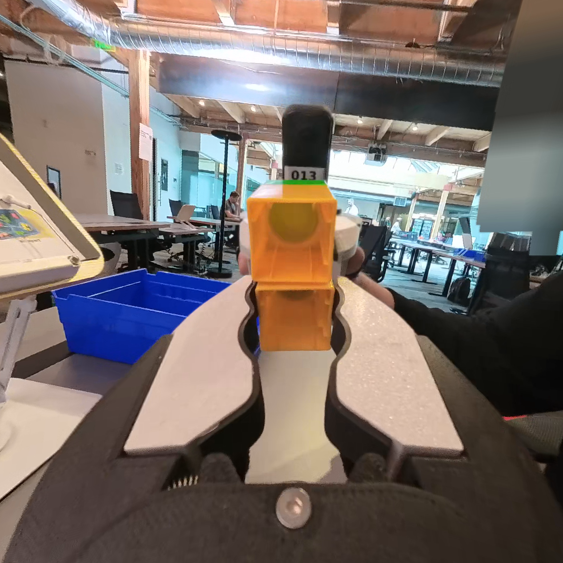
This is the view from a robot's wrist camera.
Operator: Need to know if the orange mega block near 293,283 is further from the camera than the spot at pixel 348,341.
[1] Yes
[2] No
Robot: 1
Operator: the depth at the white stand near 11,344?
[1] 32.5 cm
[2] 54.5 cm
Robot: 1
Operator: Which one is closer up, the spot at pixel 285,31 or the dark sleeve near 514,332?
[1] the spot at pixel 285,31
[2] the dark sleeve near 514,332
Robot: 2
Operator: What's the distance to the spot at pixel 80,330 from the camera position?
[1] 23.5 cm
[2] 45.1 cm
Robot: 2
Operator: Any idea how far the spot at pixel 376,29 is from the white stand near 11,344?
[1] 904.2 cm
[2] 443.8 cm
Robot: 2
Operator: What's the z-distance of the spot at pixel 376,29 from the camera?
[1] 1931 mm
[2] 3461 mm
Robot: 2
